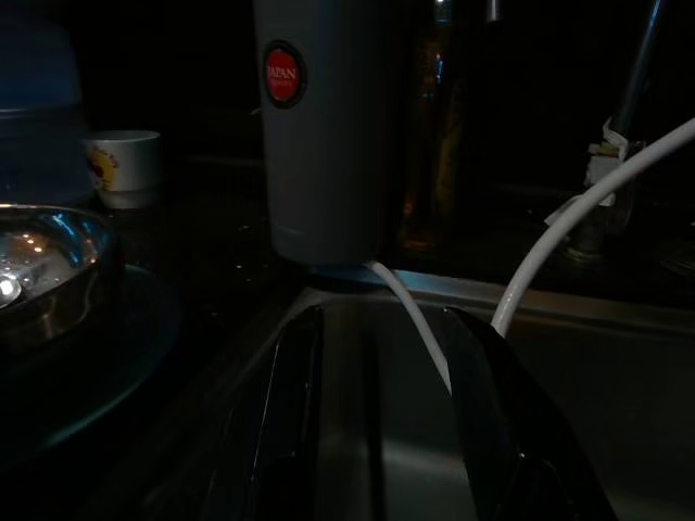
Measured from the camera, the surface at (412, 270) is 42.7 cm away.
The surface at (115, 303) sits 23.4 cm from the camera.
The z-distance from the camera to the surface at (192, 402) is 25.9 cm.
The distance of the surface at (127, 488) from the surface at (546, 315) is about 34.4 cm.
